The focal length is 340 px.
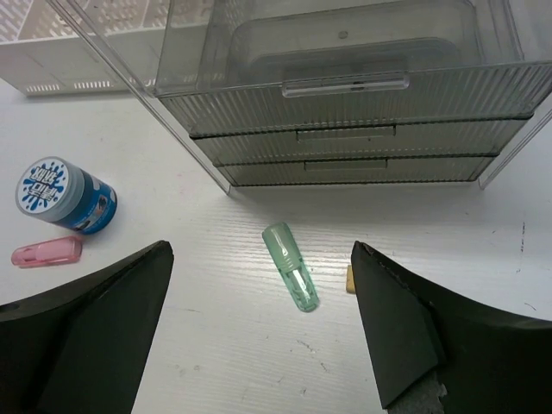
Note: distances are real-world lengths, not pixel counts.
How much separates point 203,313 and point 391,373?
0.252 metres

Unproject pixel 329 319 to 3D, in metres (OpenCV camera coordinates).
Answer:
(0.047, 0.096, 0.300)

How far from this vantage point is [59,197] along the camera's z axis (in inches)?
12.58

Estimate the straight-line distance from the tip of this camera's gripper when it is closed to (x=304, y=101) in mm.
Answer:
109

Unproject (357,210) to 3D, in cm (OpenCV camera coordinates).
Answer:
(7.8, -0.1, 32.6)

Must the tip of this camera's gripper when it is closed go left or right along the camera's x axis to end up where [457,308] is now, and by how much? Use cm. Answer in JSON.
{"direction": "right", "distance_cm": 4.8}

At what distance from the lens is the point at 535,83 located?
18.9 cm

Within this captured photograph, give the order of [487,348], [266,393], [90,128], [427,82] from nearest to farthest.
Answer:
[487,348] < [427,82] < [266,393] < [90,128]

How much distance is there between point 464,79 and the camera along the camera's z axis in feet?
0.617

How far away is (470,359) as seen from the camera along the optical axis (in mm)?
61

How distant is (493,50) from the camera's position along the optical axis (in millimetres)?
187

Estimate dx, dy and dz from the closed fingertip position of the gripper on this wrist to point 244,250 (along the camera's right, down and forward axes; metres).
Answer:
(-0.025, 0.022, 0.188)

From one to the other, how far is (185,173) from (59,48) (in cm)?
20.3

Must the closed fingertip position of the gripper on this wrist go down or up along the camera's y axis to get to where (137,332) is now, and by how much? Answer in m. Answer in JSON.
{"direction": "down", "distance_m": 0.024}

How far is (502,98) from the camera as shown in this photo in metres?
0.201

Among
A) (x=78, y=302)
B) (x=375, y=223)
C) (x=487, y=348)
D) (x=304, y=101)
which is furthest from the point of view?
(x=375, y=223)

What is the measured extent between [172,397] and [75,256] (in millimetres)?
185

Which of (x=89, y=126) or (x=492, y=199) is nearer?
(x=492, y=199)

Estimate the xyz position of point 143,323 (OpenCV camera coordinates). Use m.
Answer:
(-0.047, 0.039, 0.118)

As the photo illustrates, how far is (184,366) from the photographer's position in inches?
12.34

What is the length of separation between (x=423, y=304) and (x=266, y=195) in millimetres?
276

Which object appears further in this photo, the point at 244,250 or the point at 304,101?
the point at 244,250

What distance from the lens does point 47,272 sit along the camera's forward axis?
37.8cm

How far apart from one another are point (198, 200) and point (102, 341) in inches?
11.15

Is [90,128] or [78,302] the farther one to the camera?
[90,128]

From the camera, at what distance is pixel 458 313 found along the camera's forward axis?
0.074 meters

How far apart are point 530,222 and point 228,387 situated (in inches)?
11.87
